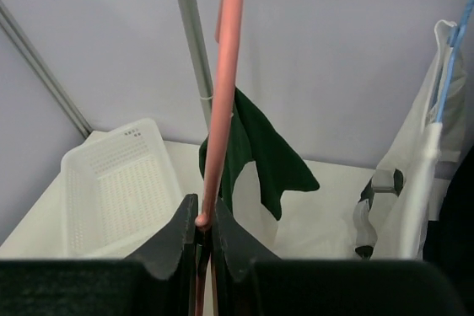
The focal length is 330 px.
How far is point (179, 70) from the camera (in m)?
0.72
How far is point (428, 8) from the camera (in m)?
0.45
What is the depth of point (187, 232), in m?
0.10
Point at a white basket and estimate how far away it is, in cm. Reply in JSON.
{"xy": [121, 187], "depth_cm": 86.9}
